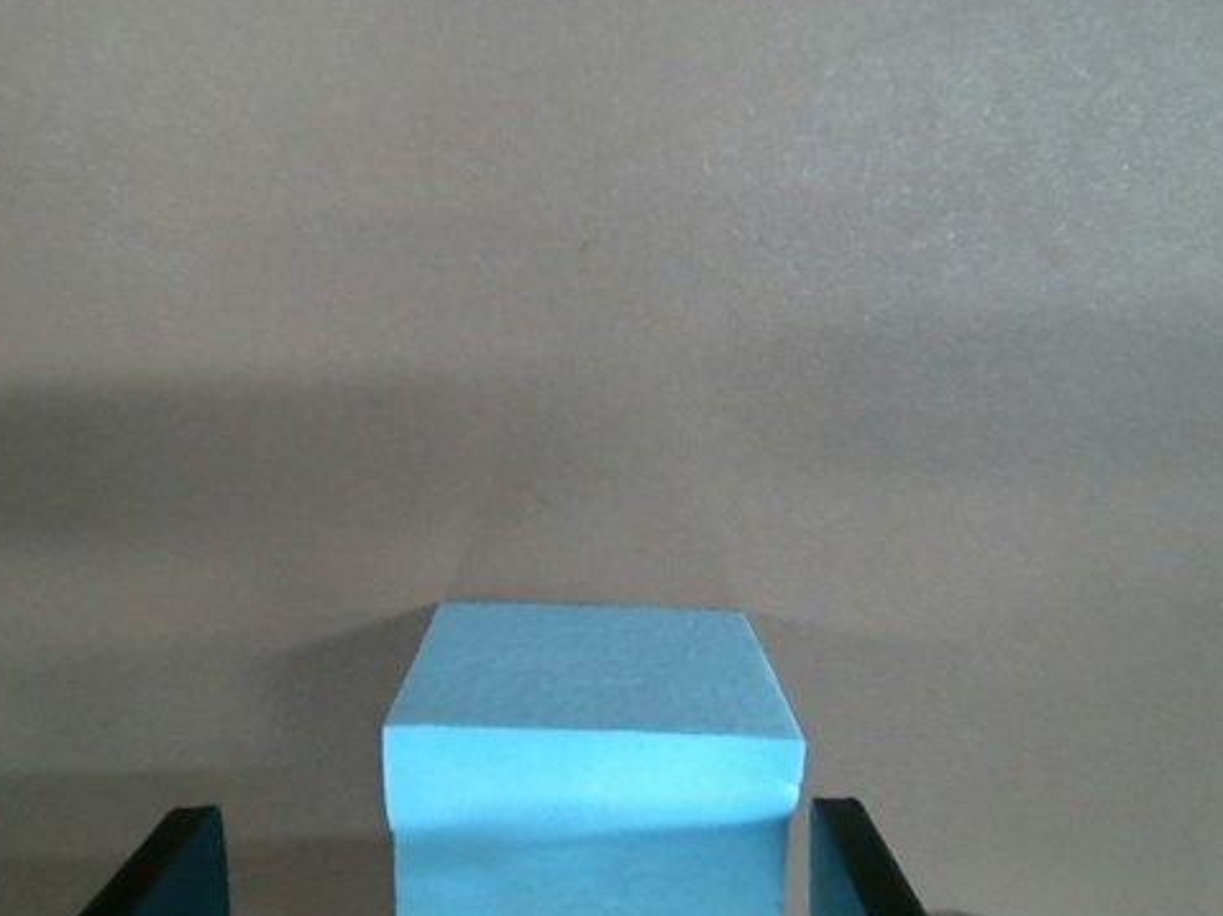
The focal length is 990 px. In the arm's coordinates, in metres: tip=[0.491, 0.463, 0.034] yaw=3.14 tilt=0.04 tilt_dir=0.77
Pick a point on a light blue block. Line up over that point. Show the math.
Light blue block: at (592, 763)
Spot straight below the gripper: (518, 819)
Gap right in the picture ≈ 0.013 m
Gap up in the picture ≈ 0.020 m
Picture right, in the arm's axes = (cos(yaw), sin(yaw)) = (cos(3.14), sin(3.14)) = (-1.000, 0.002)
Picture up, in the arm's axes = (-sin(yaw), cos(yaw)) = (-0.002, -1.000)
Move = gap right × picture right + gap up × picture up = 0.013 × (-1.000, 0.002) + 0.020 × (-0.002, -1.000) = (-0.013, -0.020) m
Target = tip + move = (0.491, 0.463) + (-0.013, -0.020) = (0.478, 0.443) m
Distance to move = √((-0.013)² + (-0.020)²) = 0.024 m
Lined up to begin with (within 0.02 m)? 0.024 ≥ 0.02, so no
